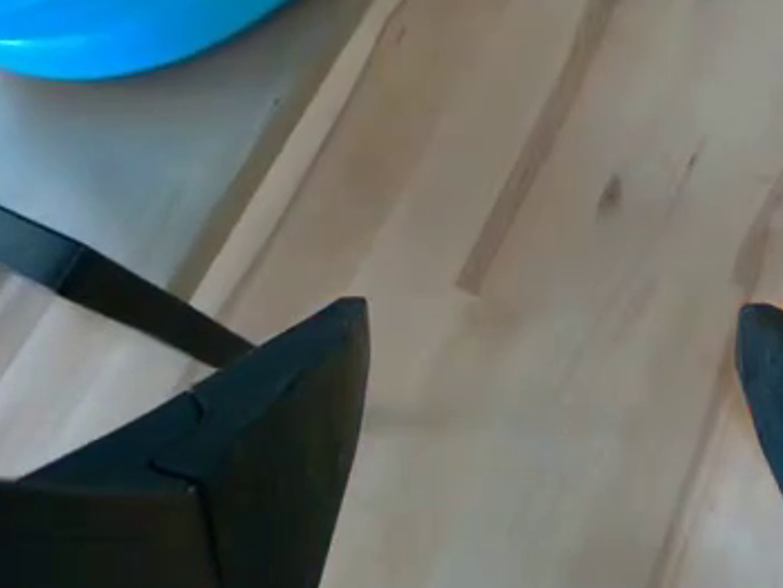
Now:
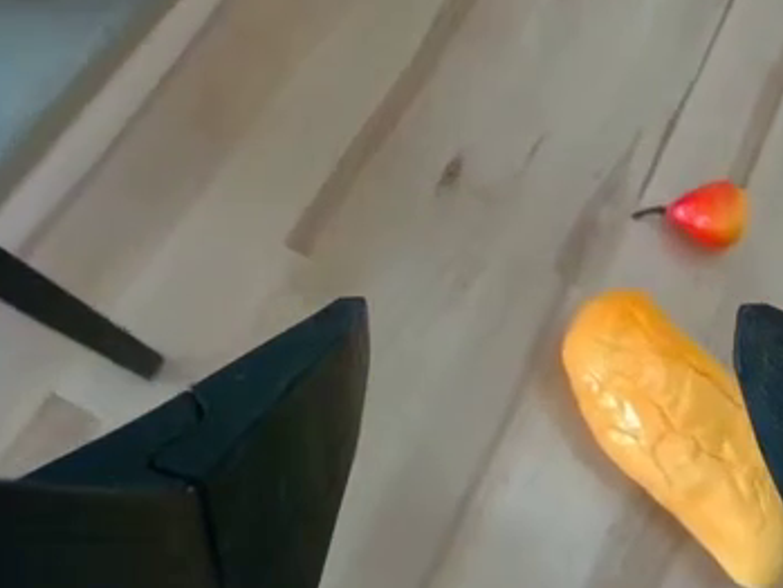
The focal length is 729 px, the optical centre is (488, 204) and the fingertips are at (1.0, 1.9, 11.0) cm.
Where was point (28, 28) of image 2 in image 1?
[209, 109]
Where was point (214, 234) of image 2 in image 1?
[388, 283]
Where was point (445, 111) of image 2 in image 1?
[596, 131]
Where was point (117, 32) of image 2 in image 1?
[284, 101]
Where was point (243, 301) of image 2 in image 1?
[421, 351]
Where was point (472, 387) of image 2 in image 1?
[660, 413]
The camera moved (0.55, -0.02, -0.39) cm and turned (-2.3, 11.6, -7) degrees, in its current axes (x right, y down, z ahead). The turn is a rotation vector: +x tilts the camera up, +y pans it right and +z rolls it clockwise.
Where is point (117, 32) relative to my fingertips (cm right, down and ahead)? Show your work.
Same point in image 1: (284, 101)
Lens distortion: small, but there's too little parallax to triangulate reliably
Estimated depth ≈ 18.5 cm
Right of the camera = (x - centre x) * depth / focal length = (117 - 488) * 18.5 / 729 = -9.4 cm
Down from the camera = (y - centre y) * depth / focal length = (32 - 204) * 18.5 / 729 = -4.4 cm
From the fingertips = (right, down, depth) - fingertips = (-9.4, -4.4, 18.5) - (1.0, 1.9, 11.0) = (-10.4, -6.3, 7.5) cm
Between the fingers? no
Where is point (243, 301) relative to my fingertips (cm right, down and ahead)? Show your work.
Same point in image 1: (421, 351)
Lens distortion: small
Corrected for the turn = (421, 351) rotated by (2.3, -11.6, 7) degrees = (252, 308)
Shift in x = 252 - 243 = 9 px, too small to triangulate
Estimated depth ≈ 30.5 cm
Right of the camera = (x - centre x) * depth / focal length = (243 - 488) * 30.5 / 729 = -10.3 cm
Down from the camera = (y - centre y) * depth / focal length = (301 - 204) * 30.5 / 729 = 4.1 cm
From the fingertips = (right, down, depth) - fingertips = (-10.3, 4.1, 30.5) - (1.0, 1.9, 11.0) = (-11.3, 2.2, 19.5) cm
Between the fingers? no
